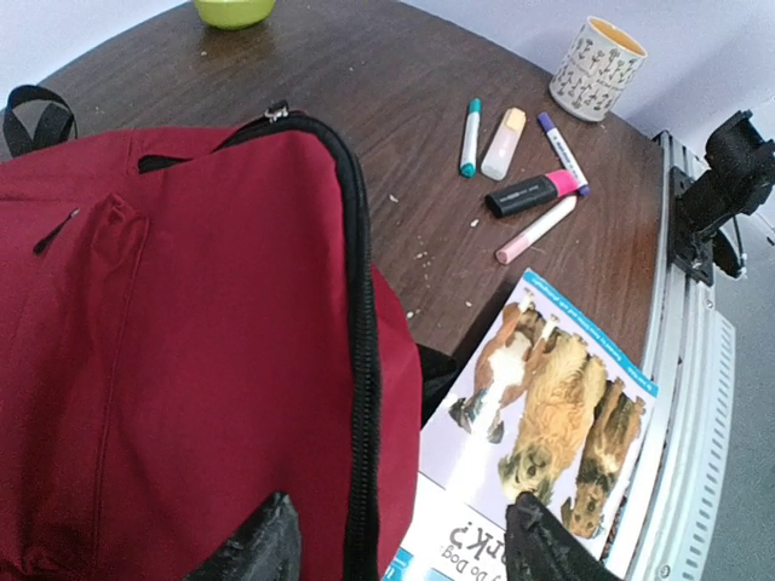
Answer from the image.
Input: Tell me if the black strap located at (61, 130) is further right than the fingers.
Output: No.
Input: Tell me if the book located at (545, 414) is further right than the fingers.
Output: Yes.
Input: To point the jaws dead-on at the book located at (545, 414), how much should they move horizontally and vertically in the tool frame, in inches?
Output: Right by 3.6 in, then down by 3.1 in.
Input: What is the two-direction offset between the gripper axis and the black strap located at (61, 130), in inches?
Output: Left by 10.8 in, then up by 4.7 in.
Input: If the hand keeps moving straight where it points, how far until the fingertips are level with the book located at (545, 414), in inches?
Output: 5.1 in.
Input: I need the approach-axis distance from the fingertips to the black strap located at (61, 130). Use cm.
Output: 20.2 cm.
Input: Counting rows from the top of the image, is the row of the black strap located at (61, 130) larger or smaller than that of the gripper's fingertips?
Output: Smaller.
